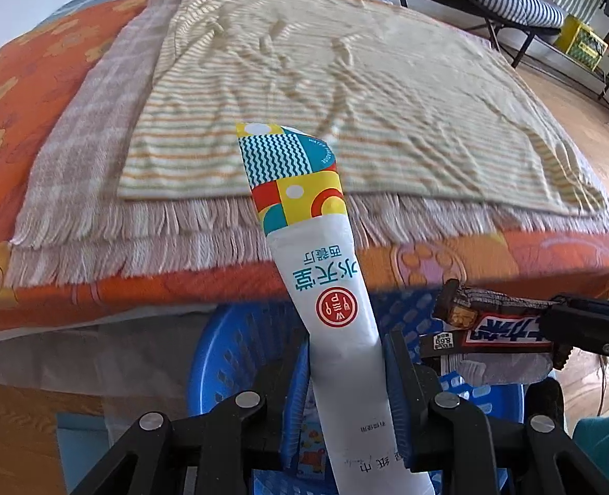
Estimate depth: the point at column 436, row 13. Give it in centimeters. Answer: About 145.1 centimeters
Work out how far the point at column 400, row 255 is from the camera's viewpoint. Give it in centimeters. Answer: About 18.9 centimeters
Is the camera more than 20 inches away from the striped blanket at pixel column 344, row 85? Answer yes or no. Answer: No
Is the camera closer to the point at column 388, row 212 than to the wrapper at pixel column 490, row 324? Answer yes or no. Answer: No
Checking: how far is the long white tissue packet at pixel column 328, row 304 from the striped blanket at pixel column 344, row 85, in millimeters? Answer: About 226 millimeters
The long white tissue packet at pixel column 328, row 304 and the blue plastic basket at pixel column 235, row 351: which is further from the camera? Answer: The blue plastic basket
